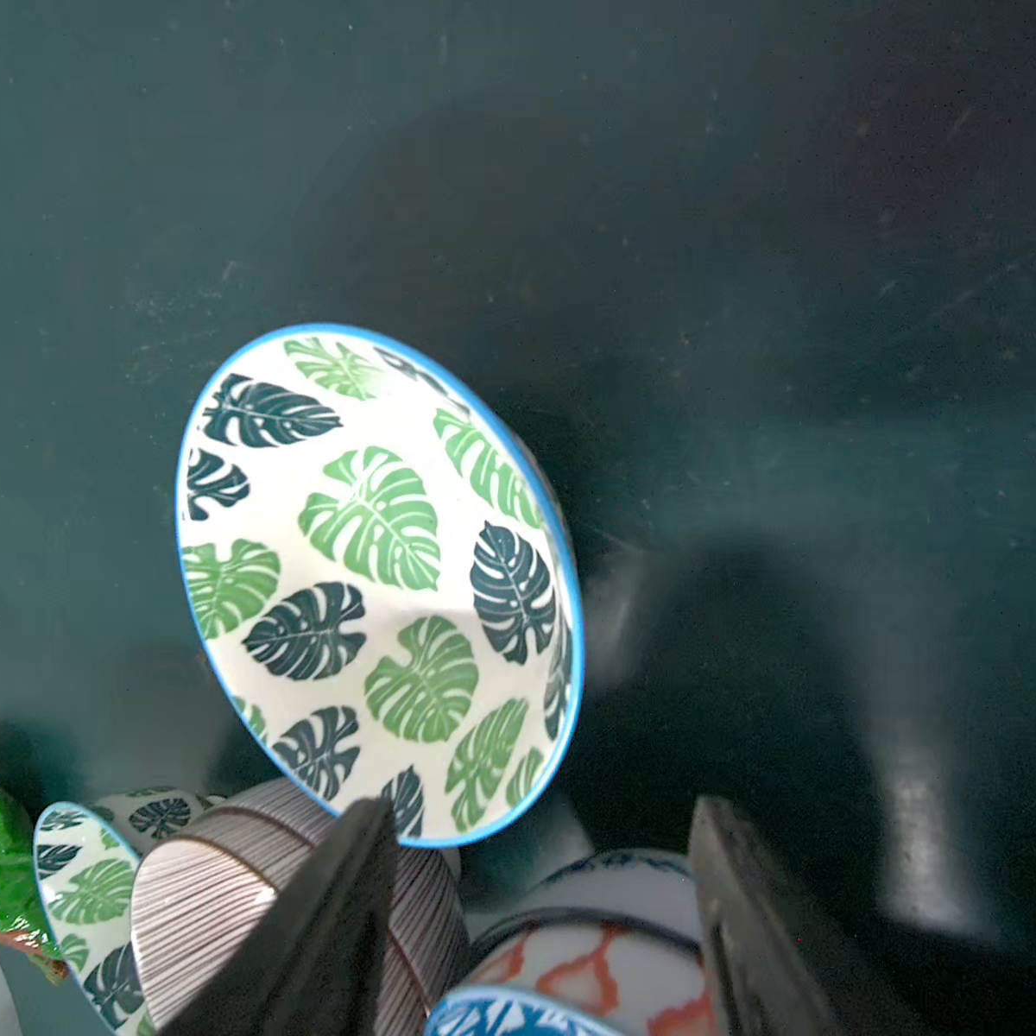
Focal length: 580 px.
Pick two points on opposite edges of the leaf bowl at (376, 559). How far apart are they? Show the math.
Physical span ≈ 11.6 cm
Edge pixels: (273, 331), (492, 833)
Apparent span = √((492 - 273)² + (833 - 331)²) = 548 px
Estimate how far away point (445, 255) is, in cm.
17.1
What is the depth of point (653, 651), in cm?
16.8
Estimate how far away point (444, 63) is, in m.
0.159
